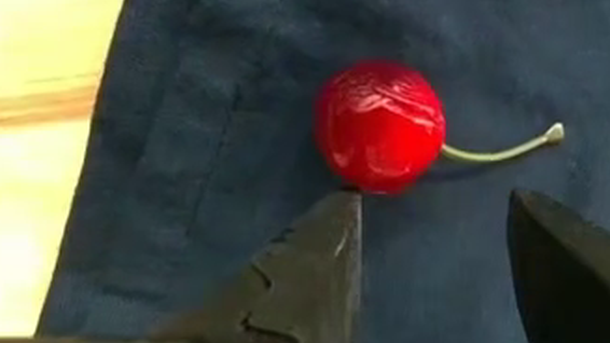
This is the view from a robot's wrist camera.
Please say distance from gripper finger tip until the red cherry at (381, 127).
0.023 m
